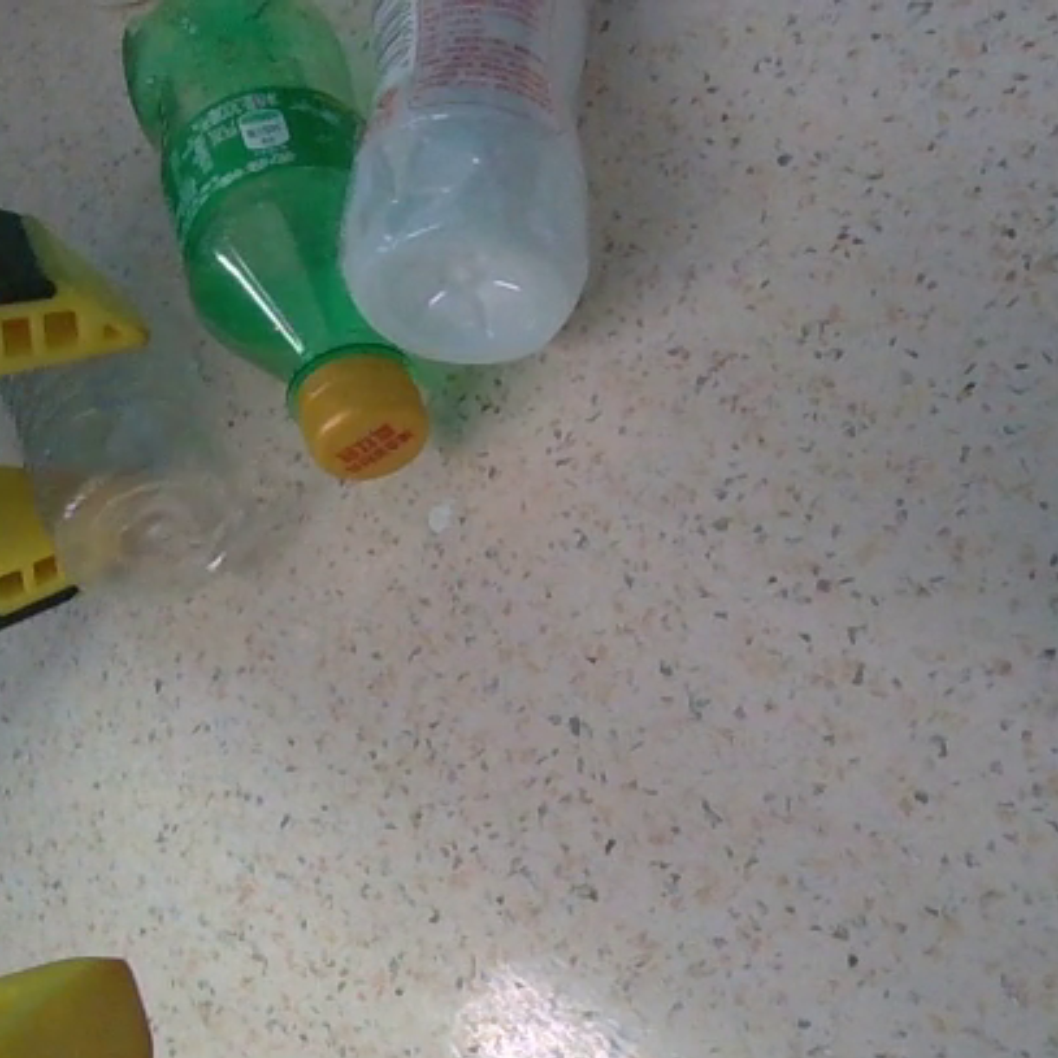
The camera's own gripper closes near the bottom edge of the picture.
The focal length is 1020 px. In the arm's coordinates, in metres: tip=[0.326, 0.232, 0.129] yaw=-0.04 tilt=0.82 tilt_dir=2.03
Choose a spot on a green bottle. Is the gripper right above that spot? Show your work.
Green bottle: at (258, 183)
Where the gripper would land: (928, 943)
Gap right in the picture ≈ -0.133 m
Gap up in the picture ≈ 0.178 m
Picture right, in the arm's axes = (cos(yaw), sin(yaw)) = (cos(-0.04), sin(-0.04)) = (0.999, -0.040)
Picture up, in the arm's axes = (-sin(yaw), cos(yaw)) = (0.040, 0.999)
Move = gap right × picture right + gap up × picture up = -0.133 × (0.999, -0.040) + 0.178 × (0.040, 0.999) = (-0.126, 0.183) m
Goal = tip + move = (0.326, 0.232) + (-0.126, 0.183) = (0.200, 0.415) m
Length of the move = √((-0.126)² + 0.183²) = 0.222 m
Lined up (within 0.02 m)? 0.222 ≥ 0.02, so no
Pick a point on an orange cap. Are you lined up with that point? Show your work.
Orange cap: at (362, 419)
Where the gripper would land: (928, 943)
Gap right in the picture ≈ -0.112 m
Gap up in the picture ≈ 0.118 m
Picture right, in the arm's axes = (cos(yaw), sin(yaw)) = (cos(-0.04), sin(-0.04)) = (0.999, -0.040)
Picture up, in the arm's axes = (-sin(yaw), cos(yaw)) = (0.040, 0.999)
Move = gap right × picture right + gap up × picture up = -0.112 × (0.999, -0.040) + 0.118 × (0.040, 0.999) = (-0.107, 0.122) m
Goal = tip + move = (0.326, 0.232) + (-0.107, 0.122) = (0.219, 0.354) m
Length of the move = √((-0.107)² + 0.122²) = 0.162 m
Lined up (within 0.02 m)? 0.162 ≥ 0.02, so no
